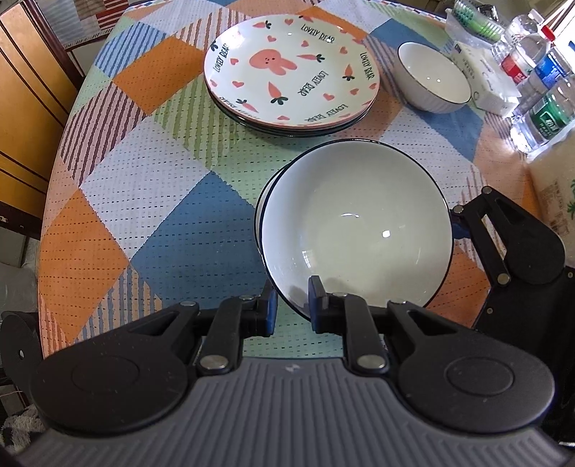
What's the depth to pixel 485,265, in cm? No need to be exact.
12
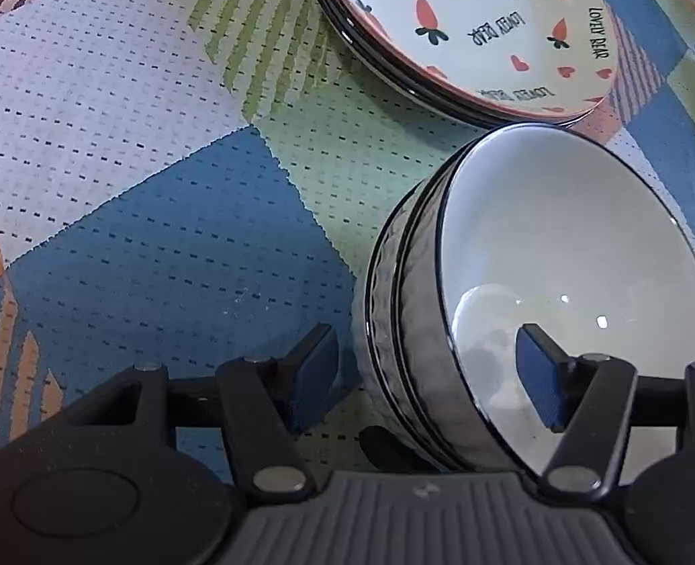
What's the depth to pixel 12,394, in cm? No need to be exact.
15
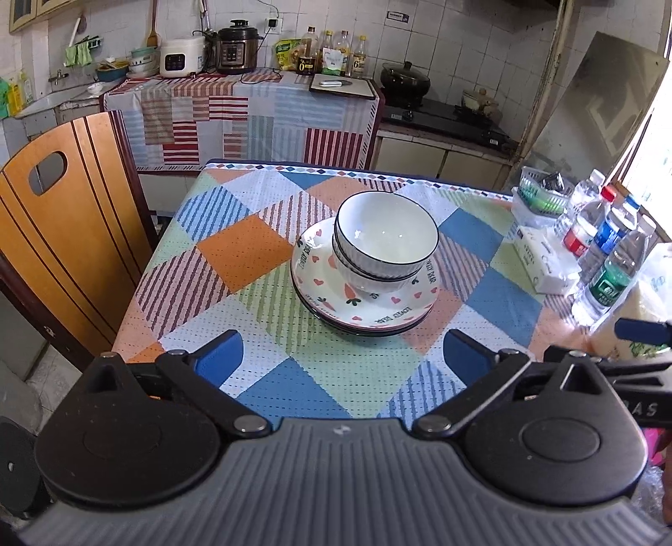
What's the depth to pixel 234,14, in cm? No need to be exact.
119
